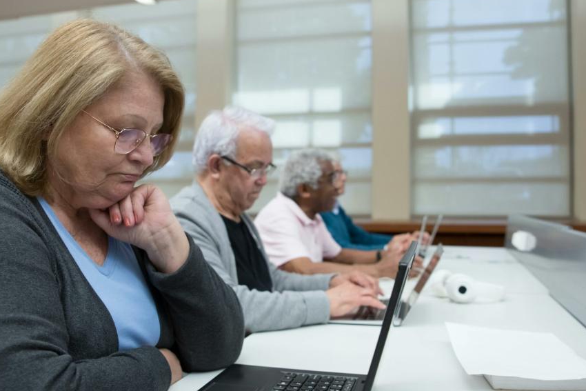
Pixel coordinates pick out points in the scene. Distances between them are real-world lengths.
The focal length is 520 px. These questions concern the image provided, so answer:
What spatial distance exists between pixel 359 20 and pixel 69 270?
17.5ft

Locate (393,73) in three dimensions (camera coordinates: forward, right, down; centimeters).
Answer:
(533, 104, -126)

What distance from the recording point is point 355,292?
1630 millimetres

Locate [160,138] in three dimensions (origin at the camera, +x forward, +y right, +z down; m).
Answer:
(1.14, -0.29, -0.12)

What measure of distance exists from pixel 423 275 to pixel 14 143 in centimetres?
143

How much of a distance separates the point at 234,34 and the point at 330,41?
3.80 feet

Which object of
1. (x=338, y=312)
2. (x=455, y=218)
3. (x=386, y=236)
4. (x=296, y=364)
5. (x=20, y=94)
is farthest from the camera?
(x=455, y=218)

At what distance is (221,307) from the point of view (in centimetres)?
110

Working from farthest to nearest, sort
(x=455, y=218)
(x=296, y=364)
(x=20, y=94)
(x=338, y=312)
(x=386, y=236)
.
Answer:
1. (x=455, y=218)
2. (x=386, y=236)
3. (x=338, y=312)
4. (x=296, y=364)
5. (x=20, y=94)

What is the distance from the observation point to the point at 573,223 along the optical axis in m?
4.69

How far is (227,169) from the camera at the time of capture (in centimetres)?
190

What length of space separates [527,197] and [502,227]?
3.02 ft

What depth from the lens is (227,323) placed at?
3.65 ft

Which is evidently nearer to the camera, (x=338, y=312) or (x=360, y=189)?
(x=338, y=312)

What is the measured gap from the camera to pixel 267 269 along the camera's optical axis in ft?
6.67

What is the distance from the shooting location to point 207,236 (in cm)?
160

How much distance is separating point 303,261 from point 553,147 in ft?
12.7

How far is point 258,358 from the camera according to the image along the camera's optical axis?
1.22 m

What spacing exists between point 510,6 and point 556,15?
0.46 m

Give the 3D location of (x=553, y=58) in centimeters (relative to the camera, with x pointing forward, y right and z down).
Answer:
(522, 267, -139)

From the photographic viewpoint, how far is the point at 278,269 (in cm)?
251

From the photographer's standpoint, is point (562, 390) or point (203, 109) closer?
point (562, 390)

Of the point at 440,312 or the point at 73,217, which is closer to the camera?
the point at 73,217
